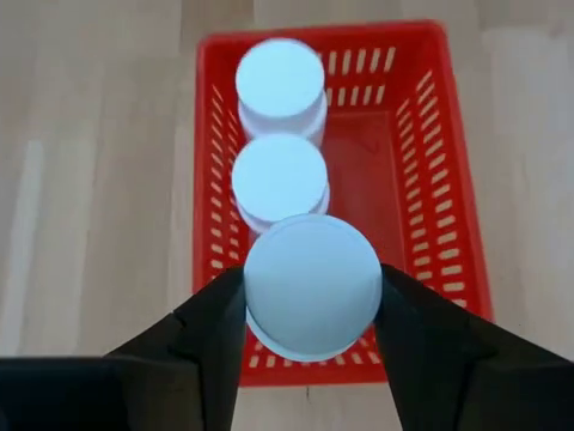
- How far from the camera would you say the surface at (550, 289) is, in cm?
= 20.7
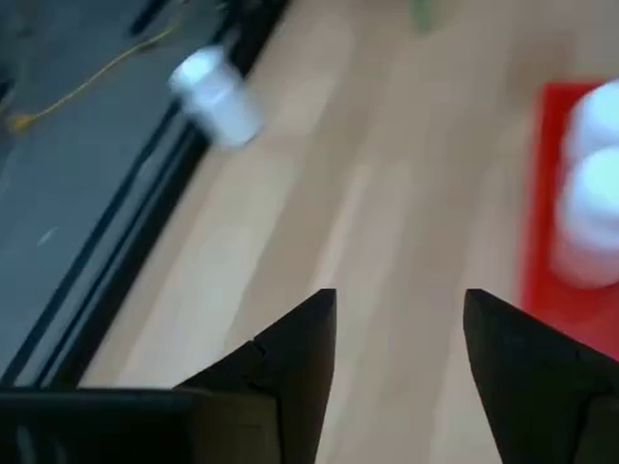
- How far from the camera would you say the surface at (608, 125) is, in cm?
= 17.2
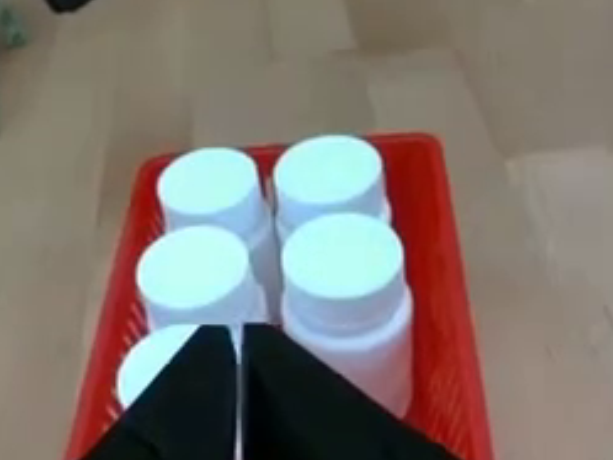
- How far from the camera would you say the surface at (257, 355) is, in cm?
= 9.4
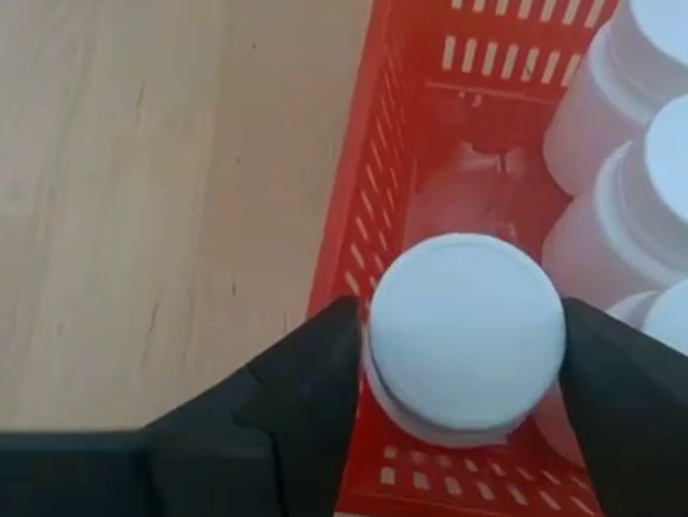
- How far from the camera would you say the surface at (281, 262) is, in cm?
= 17.2
